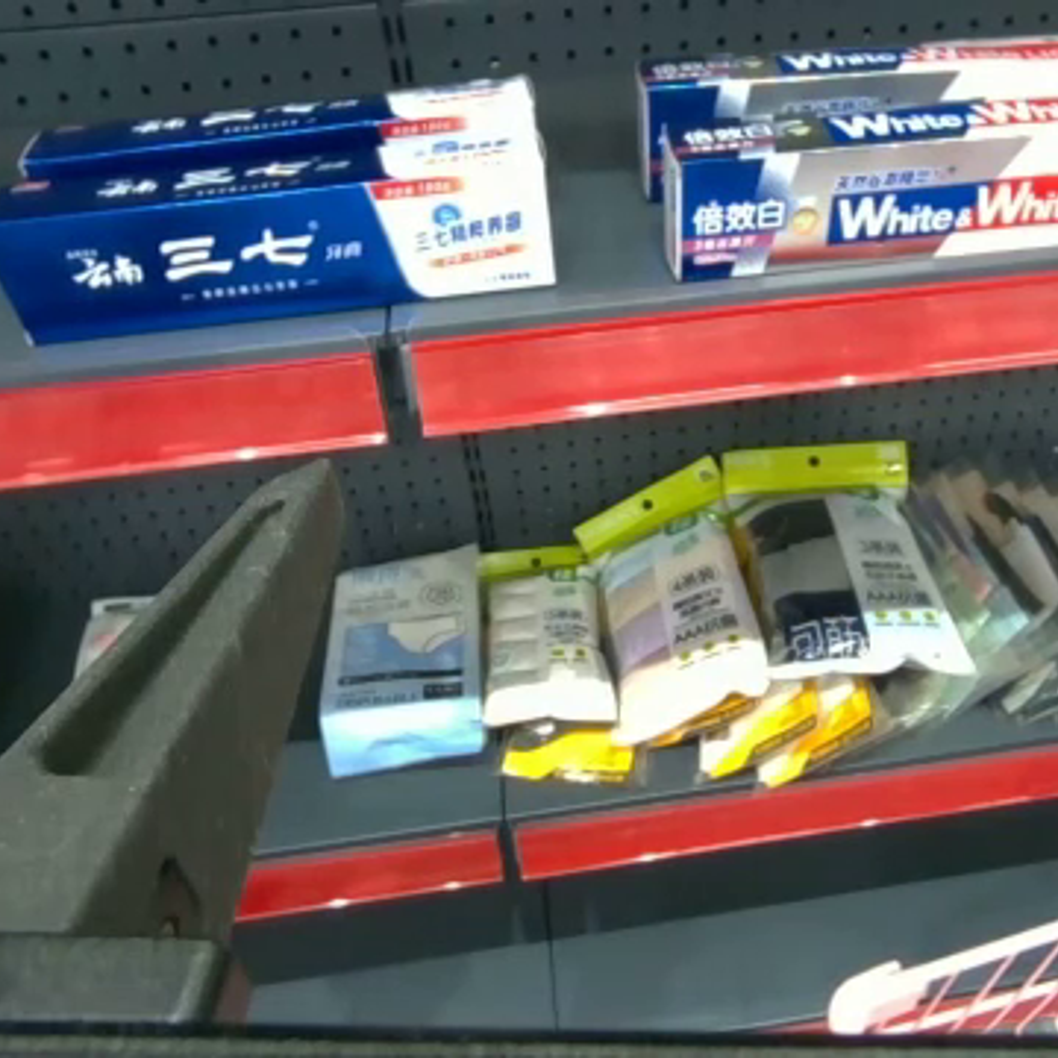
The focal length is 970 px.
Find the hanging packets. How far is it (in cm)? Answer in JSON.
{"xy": [695, 615], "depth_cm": 76.0}
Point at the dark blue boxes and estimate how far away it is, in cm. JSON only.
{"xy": [268, 218], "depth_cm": 38.5}
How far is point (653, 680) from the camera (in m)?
0.74
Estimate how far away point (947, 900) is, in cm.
115.7
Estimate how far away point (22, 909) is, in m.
0.07
